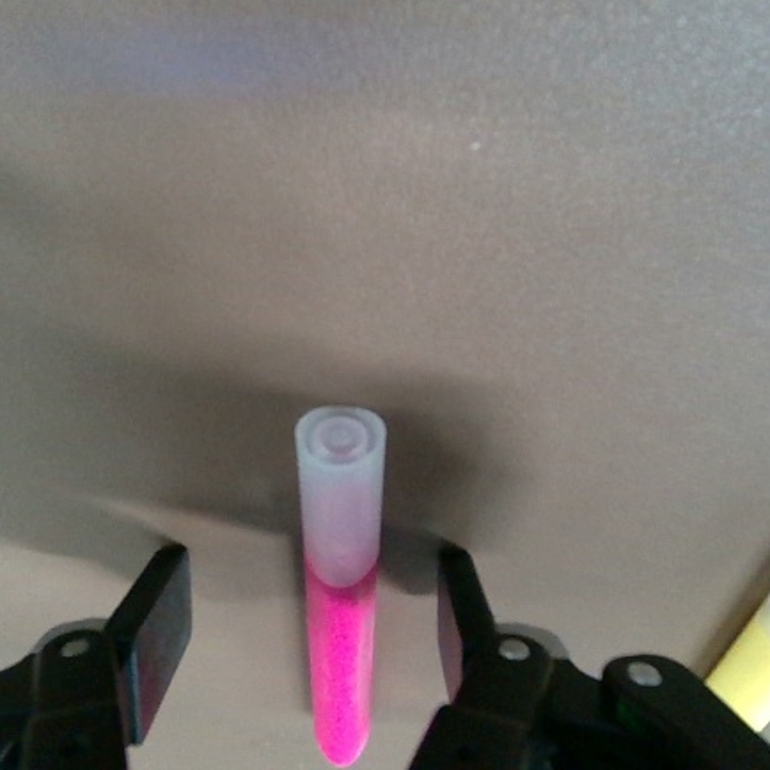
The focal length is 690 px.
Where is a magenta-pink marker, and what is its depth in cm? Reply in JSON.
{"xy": [345, 630], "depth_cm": 14.5}
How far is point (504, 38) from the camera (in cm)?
7.9
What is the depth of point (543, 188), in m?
0.091
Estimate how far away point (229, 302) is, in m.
0.105
